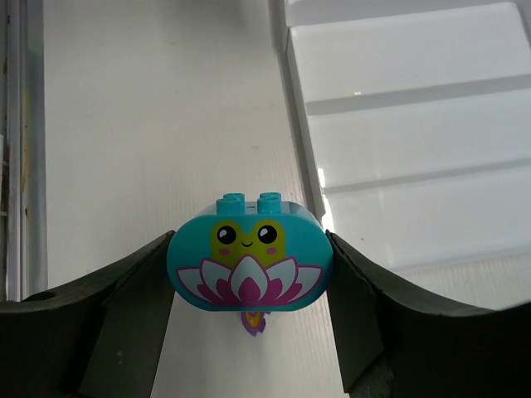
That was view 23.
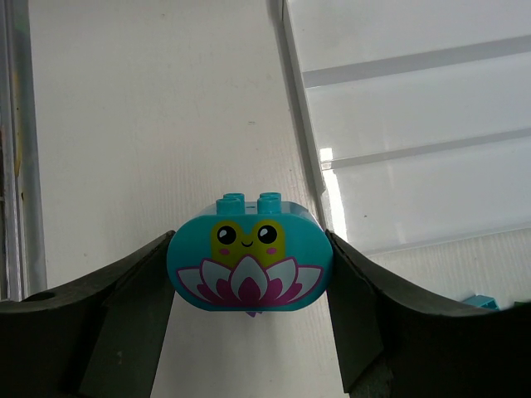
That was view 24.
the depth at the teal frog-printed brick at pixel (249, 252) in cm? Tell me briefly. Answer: Looks like 12.1 cm.
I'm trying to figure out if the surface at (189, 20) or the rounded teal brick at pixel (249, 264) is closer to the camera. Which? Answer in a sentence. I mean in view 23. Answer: The rounded teal brick at pixel (249, 264) is closer to the camera.
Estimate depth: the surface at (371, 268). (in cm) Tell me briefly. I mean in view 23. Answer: 10.0 cm from the camera.
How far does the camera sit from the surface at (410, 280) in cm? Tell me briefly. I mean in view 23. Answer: Depth: 29.7 cm.
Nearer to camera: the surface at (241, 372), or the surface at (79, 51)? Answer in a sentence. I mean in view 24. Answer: Pretty sure it's the surface at (241, 372).
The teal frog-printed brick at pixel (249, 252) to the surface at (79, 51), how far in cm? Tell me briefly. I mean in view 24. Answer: ~31.3 cm
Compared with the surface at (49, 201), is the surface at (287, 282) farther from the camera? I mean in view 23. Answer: Nope.
